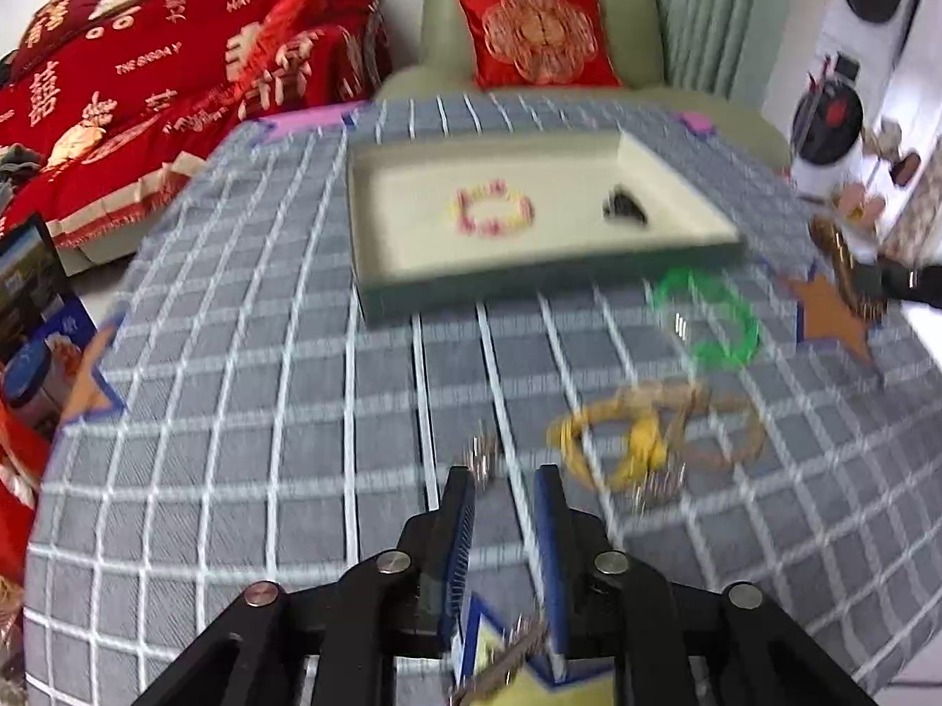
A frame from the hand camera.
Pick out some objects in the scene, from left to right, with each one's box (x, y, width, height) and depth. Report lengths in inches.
- white shallow box: [348, 131, 395, 193]; 11.4 in
- pink beaded bracelet: [452, 179, 83, 58]; 13.0 in
- green bracelet: [651, 268, 109, 103]; 11.6 in
- brown hair clip: [809, 216, 78, 108]; 6.2 in

